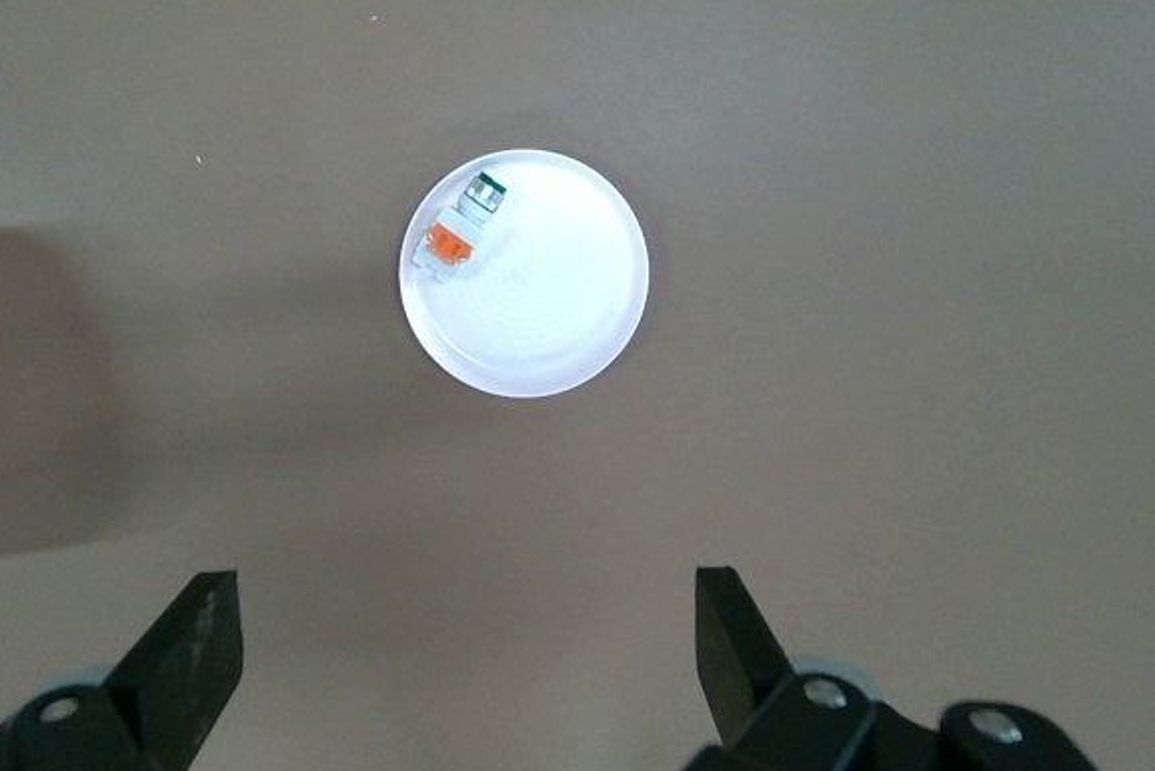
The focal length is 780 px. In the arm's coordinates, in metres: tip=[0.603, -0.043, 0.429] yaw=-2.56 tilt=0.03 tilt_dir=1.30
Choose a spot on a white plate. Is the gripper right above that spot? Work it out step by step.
White plate: pixel (539, 313)
Where the gripper would land: (511, 303)
Error right in the image ≈ 0.021 m
Error up in the image ≈ -0.008 m
Image right, in the arm's axes = (cos(yaw), sin(yaw)) = (cos(-2.56), sin(-2.56)) = (-0.836, -0.549)
Image up, in the arm's axes = (-sin(yaw), cos(yaw)) = (0.549, -0.836)
Move = error right × image right + error up × image up = 0.021 × (-0.836, -0.549) + (-0.008) × (0.549, -0.836) = (-0.022, -0.005) m
Goal = tip + move = (0.603, -0.043) + (-0.022, -0.005) = (0.581, -0.048) m
Distance to move = √((-0.022)² + (-0.005)²) = 0.023 m
Lined up (within 0.02 m)? 0.023 ≥ 0.02, so no
